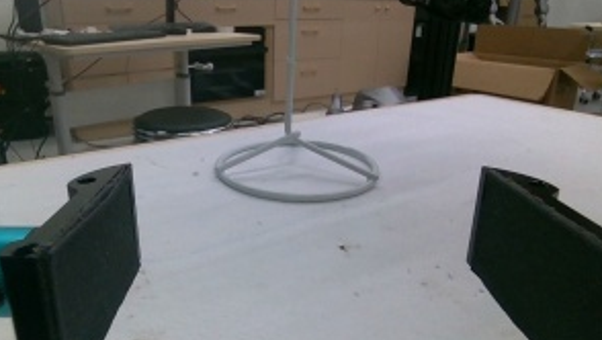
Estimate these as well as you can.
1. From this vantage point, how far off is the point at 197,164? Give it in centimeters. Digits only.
39.0
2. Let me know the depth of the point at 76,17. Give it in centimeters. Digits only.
226.2
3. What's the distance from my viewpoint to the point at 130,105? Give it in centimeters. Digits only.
185.4
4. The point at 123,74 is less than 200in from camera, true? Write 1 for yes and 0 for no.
1
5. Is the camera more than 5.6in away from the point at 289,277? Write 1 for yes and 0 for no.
1
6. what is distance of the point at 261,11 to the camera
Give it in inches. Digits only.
95.7
